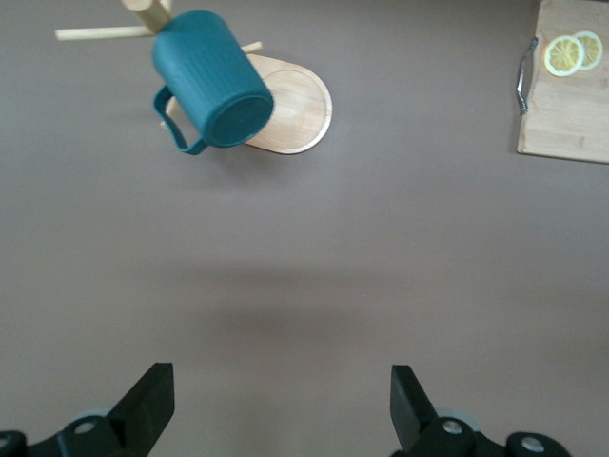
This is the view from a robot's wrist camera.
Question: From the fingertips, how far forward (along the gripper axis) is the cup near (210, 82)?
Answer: 6.5 in along the approach axis.

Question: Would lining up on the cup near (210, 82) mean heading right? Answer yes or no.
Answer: no

